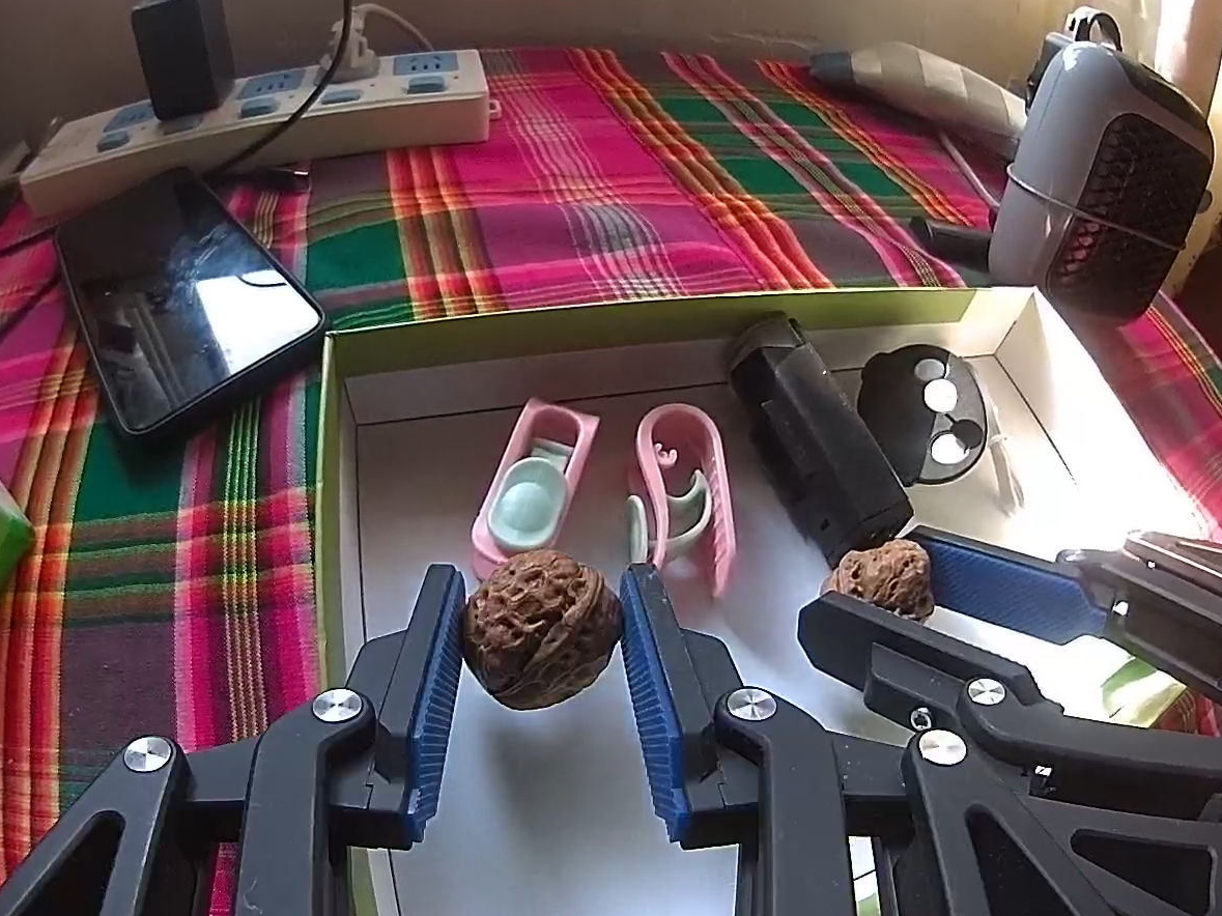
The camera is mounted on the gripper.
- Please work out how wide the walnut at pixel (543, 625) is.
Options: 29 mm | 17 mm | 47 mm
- 29 mm
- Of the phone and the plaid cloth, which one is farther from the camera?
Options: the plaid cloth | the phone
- the phone
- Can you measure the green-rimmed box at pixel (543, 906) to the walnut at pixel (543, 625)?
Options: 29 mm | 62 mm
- 62 mm
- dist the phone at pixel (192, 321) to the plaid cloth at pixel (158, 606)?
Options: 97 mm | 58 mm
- 97 mm
